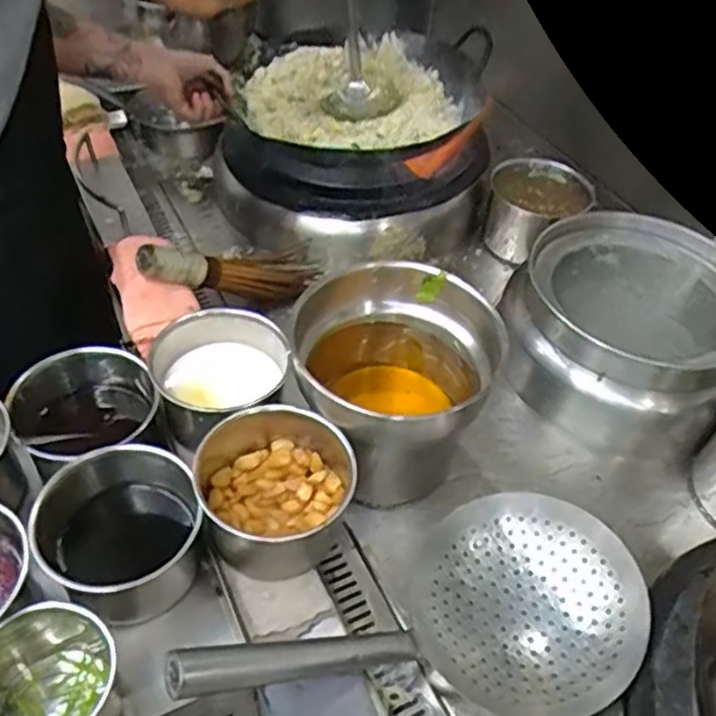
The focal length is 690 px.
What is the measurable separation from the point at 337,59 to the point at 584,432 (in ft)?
2.413

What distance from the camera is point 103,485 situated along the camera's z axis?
0.727 m

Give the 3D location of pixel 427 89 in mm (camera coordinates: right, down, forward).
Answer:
(118, -453, 1174)

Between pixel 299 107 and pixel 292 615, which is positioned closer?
pixel 292 615

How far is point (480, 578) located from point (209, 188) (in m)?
0.792

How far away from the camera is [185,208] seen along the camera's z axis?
1183mm

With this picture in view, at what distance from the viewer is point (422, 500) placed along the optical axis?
2.809 feet

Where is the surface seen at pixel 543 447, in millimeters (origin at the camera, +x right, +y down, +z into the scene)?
(256, 124, 960)

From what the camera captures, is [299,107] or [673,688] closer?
[673,688]

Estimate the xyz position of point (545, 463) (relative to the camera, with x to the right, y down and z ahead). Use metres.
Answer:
(0.246, 0.139, 0.912)

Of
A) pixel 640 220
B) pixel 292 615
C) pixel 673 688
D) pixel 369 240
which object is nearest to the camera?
pixel 673 688

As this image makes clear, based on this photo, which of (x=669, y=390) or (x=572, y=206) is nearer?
(x=669, y=390)

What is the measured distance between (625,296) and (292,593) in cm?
61.2

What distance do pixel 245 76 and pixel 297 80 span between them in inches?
3.55

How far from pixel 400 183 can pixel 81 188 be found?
47.0 centimetres

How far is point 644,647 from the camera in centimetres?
66.7

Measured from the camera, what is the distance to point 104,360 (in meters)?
0.827

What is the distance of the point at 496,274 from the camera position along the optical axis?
1148mm

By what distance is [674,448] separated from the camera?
929 mm

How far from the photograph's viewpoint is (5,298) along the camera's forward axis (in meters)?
1.110

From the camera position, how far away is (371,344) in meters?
0.870

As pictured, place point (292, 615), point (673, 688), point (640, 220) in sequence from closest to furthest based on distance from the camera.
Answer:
point (673, 688) → point (292, 615) → point (640, 220)

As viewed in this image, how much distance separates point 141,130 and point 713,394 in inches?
40.27
